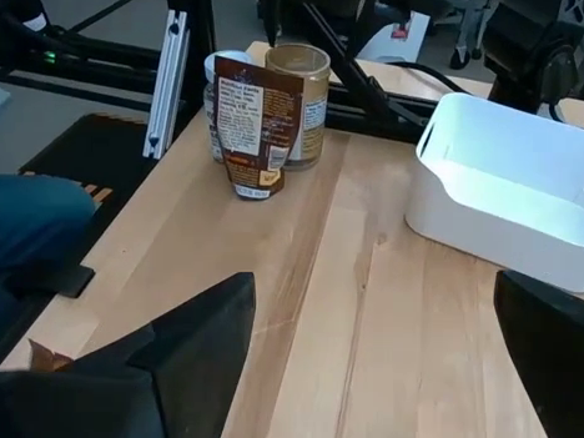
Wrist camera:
Looking through the camera, the surface at (x=250, y=194) is about 15.3 inches away.
The image puts the surface at (x=462, y=95) at a depth of 15.2 inches.
Of the surface at (x=408, y=162) and the surface at (x=124, y=112), the camera is farther from the surface at (x=124, y=112).
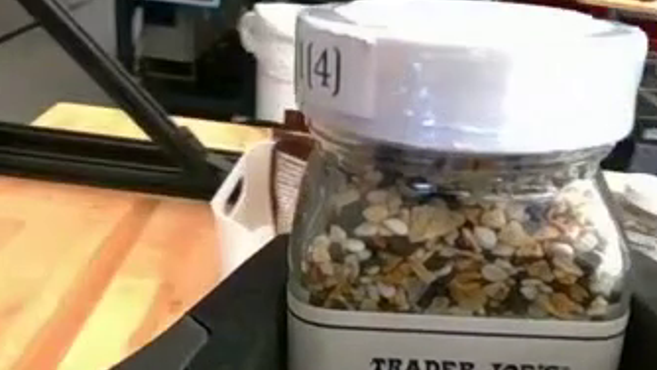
Looking through the camera, the surface at (x=50, y=148) is about 25.0 inches away.
The image puts the surface at (x=360, y=302) at a depth of 2.9 inches.
Of the surface at (x=569, y=292) and the surface at (x=650, y=191), the camera is farther from the surface at (x=650, y=191).
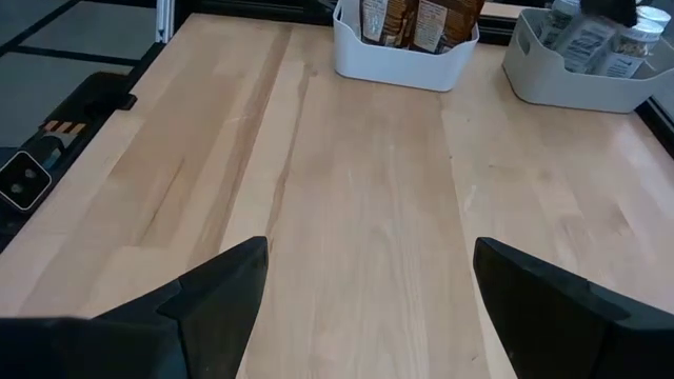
Looking through the camera, the surface at (x=187, y=161) is about 14.9 inches away.
The image puts the surface at (x=48, y=186) at a depth of 13.1 inches.
Of the surface at (x=37, y=255) and the surface at (x=27, y=72), the camera is farther from the surface at (x=27, y=72).
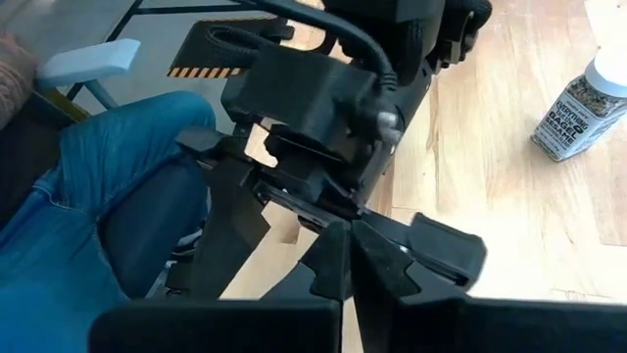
Looking through the camera, the surface at (x=369, y=19) is about 5.9 inches away.
The image puts the surface at (x=441, y=100) at a depth of 15.3 inches.
Of the surface at (x=573, y=160) and the surface at (x=304, y=195), the camera is farther from the surface at (x=573, y=160).
